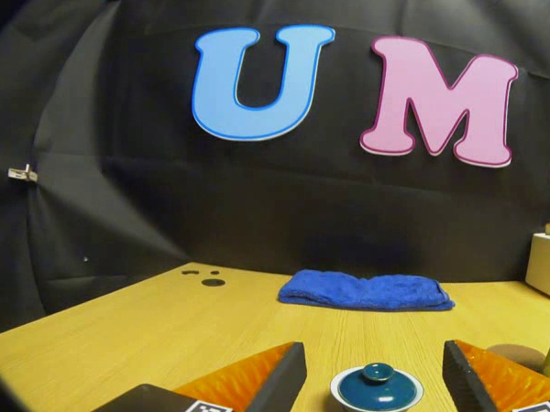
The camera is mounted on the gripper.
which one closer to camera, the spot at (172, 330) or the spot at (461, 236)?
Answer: Looks like the spot at (172, 330).
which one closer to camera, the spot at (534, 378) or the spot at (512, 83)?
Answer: Looks like the spot at (534, 378).
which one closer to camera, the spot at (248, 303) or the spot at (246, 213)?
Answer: Looks like the spot at (248, 303).
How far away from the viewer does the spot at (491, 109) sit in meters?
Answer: Estimated at 0.540 m.
